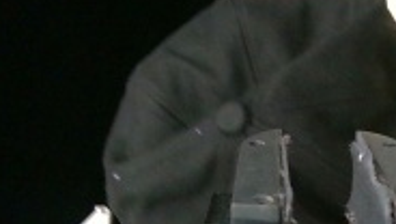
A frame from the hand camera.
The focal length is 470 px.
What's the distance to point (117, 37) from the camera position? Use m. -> approx. 1.361 meters
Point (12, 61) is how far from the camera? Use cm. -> approx. 123.0 centimeters
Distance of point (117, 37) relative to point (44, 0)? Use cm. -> approx. 20.7 centimeters
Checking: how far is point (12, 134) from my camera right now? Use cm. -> approx. 127.3 centimeters
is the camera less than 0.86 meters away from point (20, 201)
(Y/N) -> N
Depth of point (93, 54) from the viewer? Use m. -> approx. 1.334 meters
